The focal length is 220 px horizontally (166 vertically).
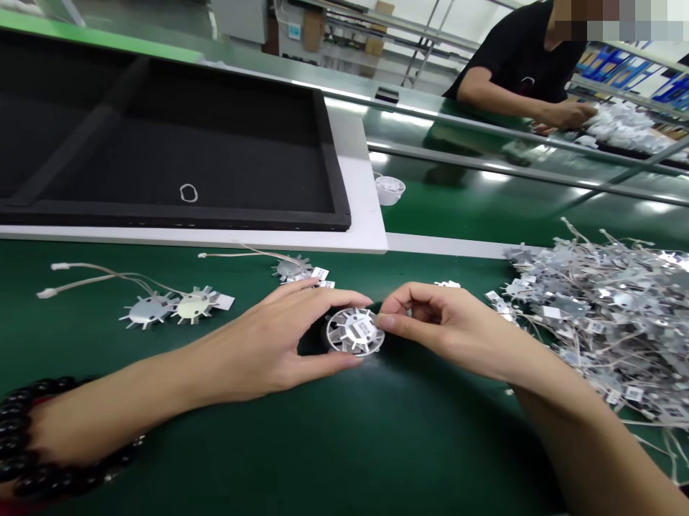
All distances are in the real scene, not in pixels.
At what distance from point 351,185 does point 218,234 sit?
0.648 ft

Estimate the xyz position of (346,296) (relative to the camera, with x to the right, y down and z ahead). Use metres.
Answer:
(0.002, 0.037, 0.162)

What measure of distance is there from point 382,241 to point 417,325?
14.6 cm

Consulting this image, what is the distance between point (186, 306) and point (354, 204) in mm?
240

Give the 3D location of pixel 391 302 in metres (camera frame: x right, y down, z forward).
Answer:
(0.040, 0.050, 0.190)

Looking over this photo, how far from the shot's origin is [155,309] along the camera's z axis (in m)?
0.19

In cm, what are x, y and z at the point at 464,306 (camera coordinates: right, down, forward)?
(8.8, 4.7, 16.0)

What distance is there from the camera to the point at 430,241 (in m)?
0.30

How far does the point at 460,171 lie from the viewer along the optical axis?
1.25m

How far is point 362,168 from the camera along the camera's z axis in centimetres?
35.0

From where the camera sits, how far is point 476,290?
10.87 inches

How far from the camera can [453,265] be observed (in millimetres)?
298

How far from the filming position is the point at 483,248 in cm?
32.2

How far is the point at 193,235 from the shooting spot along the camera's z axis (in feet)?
0.86

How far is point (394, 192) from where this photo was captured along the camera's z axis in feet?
1.11
